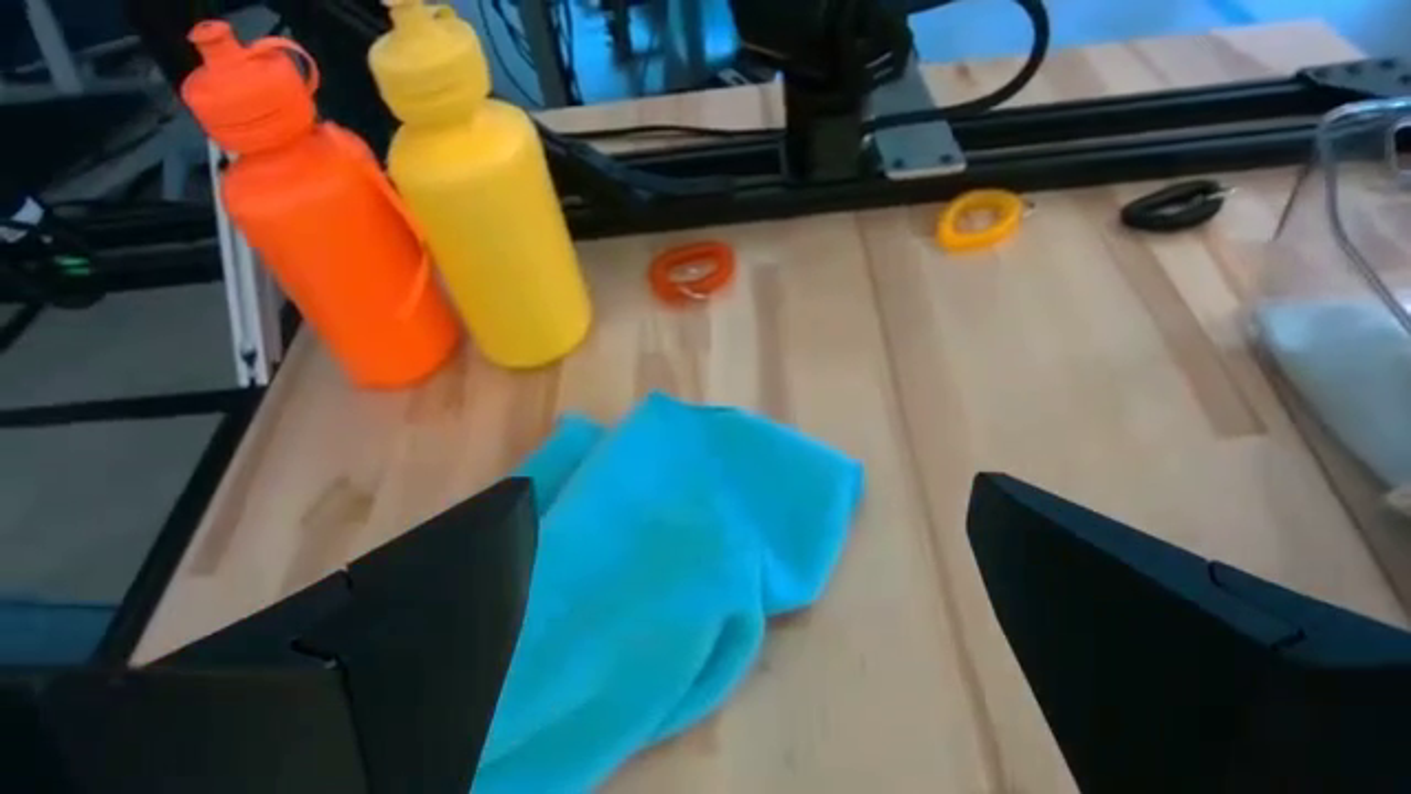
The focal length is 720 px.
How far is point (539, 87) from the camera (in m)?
1.491
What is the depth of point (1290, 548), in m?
0.296
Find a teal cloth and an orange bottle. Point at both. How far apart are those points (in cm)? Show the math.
Teal cloth: pixel (697, 503), depth ≈ 30.2 cm
Orange bottle: pixel (316, 210), depth ≈ 33.3 cm
Difference in the image plane ≈ 22.1 cm
Depth difference = 33.3 − 30.2 = 3.1 cm
Straight-line distance = √(difference in the image plane² + depth difference²) = √(22.1² + 3.1²) = 22.3 cm
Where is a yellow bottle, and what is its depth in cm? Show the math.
Pixel: (468, 166)
Edge pixels: (412, 209), (540, 145)
Span in the image = √((540 − 412)² + (209 − 145)²) = 143 px
Physical span ≈ 6.8 cm
Distance = focal length × physical span / span in the image = 720 × 6.8 / 143 = 34.2 cm
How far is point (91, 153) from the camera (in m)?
2.293
